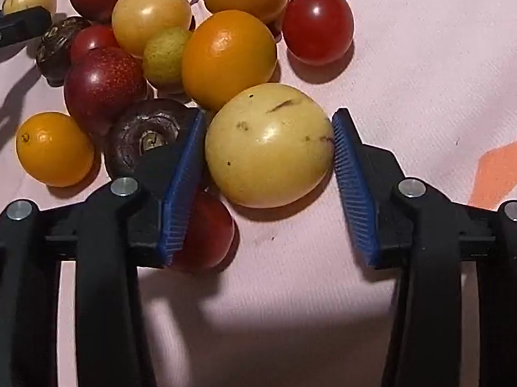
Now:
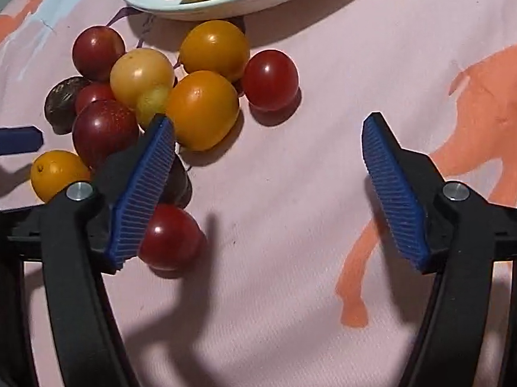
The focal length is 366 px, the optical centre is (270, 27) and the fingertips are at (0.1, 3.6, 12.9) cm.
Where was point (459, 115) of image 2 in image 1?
out of view
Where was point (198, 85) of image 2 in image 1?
[225, 29]
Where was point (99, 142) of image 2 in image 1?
[96, 100]
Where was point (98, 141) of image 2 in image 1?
[95, 99]
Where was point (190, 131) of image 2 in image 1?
[216, 88]
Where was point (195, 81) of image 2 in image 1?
[221, 23]
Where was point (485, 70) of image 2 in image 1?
out of view
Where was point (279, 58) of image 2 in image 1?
out of view
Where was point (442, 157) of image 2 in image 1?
out of view
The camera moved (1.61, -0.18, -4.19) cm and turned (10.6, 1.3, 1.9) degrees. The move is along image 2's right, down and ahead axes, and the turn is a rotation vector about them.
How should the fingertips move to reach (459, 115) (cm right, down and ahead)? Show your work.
Same point in image 1: out of view, so can't triangulate
Depth by eye ≈ 14.2 cm
Right of the camera ≈ 8.3 cm
Down from the camera ≈ 3.9 cm
Offset = (right, down, depth) - fingertips = (8.3, 3.9, 14.2) - (0.1, 3.6, 12.9) = (8.2, 0.3, 1.3) cm
Would the fingertips close on that exact spot? no
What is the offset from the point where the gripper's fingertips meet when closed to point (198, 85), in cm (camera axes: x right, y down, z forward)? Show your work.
Same point in image 1: (225, 29)
Lens distortion: too large to triangulate
Depth by eye ≈ 17.2 cm
Right of the camera = (x - centre x) · depth / focal length = (198 - 270) · 17.2 / 366 = -3.4 cm
Down from the camera = (y - centre y) · depth / focal length = (85 - 27) · 17.2 / 366 = 2.7 cm
Offset = (right, down, depth) - fingertips = (-3.4, 2.7, 17.2) - (0.1, 3.6, 12.9) = (-3.5, -0.9, 4.3) cm
Would the fingertips close on that exact spot? no
